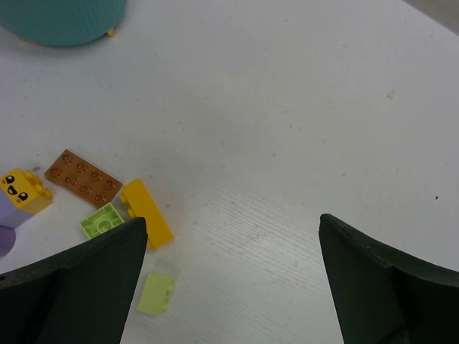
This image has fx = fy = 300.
Suppose the planner mirrors the frame horizontally. Which side, left or right, holds the teal dish seen at 53,23?
Answer:
right
If a printed copy of the photo were rotated by 180 degrees twice, where would the yellow face brick seen at 23,188 be, right or left?
Answer:
left
To move the yellow face brick seen at 23,188 closer to the middle of the picture, which way would it have to go, right or left?
Answer:
right
